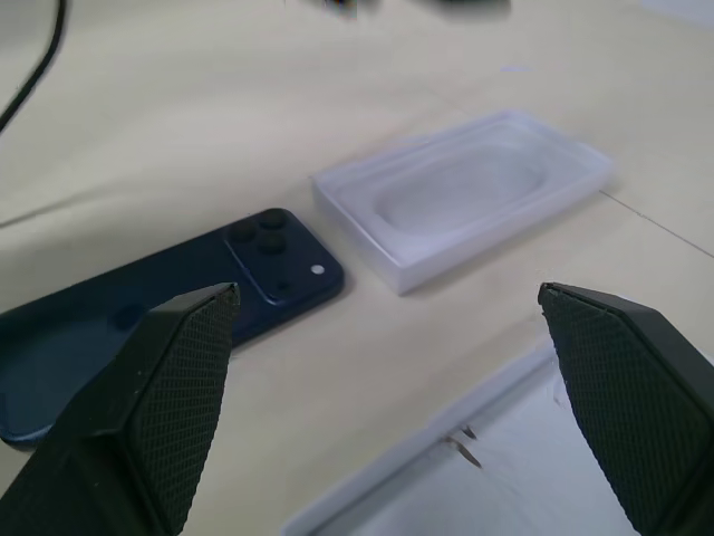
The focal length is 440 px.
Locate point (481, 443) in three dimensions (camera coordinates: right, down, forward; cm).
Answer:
(4.8, 6.6, 16.3)

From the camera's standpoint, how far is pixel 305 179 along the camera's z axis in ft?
0.942

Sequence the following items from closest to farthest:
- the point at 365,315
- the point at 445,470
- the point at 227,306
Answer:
the point at 227,306, the point at 445,470, the point at 365,315

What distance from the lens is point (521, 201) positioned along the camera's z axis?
256 mm

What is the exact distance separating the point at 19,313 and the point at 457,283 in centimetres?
21.4

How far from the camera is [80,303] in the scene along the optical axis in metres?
0.213

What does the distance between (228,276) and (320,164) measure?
0.112 m

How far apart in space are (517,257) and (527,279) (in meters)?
0.016

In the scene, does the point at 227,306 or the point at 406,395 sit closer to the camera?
the point at 227,306

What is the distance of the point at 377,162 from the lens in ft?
0.944

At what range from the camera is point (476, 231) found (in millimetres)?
237

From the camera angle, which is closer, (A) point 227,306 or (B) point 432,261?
(A) point 227,306

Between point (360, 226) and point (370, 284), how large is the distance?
41 millimetres

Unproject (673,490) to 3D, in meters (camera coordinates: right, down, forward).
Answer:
(0.045, 0.031, 0.061)

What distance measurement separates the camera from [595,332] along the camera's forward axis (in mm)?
80

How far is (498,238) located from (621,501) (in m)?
0.179

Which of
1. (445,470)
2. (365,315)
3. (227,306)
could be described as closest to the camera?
(227,306)

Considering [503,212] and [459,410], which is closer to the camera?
[459,410]

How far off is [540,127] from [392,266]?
178 mm

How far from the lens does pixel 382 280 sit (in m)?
0.225

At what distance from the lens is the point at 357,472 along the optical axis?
6.27 inches

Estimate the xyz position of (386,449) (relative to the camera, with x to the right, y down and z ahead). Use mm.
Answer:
(13, 68, 165)

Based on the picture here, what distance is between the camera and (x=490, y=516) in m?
0.146
